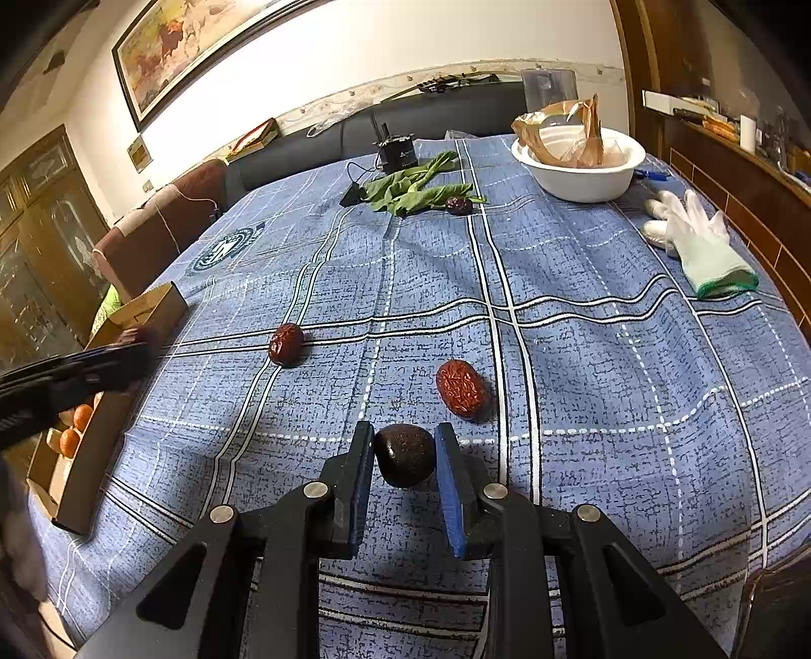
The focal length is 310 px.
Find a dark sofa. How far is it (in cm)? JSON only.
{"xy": [446, 114], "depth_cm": 96.5}
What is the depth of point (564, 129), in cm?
23.2
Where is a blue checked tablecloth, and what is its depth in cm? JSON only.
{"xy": [582, 355], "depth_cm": 14.6}
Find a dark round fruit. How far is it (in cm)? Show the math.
Pixel: (404, 454)
Endpoints: (397, 423), (416, 485)
Size in pixels = sqrt((416 - 397)^2 + (485 - 423)^2) = 65 px
Physical size: about 2.5 cm
Depth = focal length * physical size / size in pixels = 310 * 2.5 / 65 = 11.9 cm
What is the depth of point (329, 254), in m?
0.286
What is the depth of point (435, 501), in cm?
11.8
